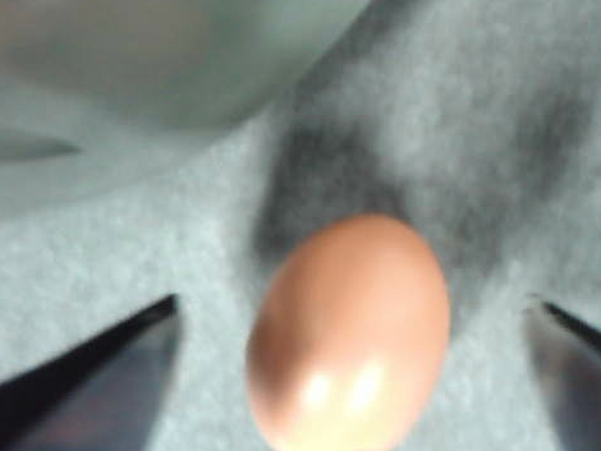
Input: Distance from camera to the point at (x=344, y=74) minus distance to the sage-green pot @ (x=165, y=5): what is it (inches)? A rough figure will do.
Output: Around 3 in.
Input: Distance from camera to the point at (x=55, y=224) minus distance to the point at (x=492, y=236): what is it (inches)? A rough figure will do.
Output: Around 1 in.
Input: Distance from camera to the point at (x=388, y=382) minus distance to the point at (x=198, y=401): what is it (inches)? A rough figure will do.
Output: Around -2 in.
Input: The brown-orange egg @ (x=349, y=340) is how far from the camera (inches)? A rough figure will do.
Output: Around 5 in.
